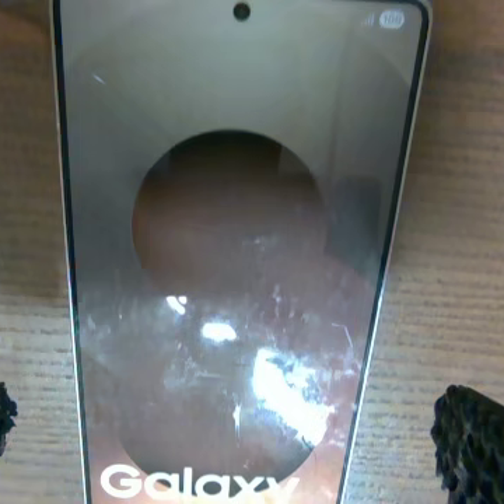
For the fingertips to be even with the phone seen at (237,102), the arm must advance 3.1cm.
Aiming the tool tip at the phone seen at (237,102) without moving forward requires 0.4cm to the right and 5.8cm up.
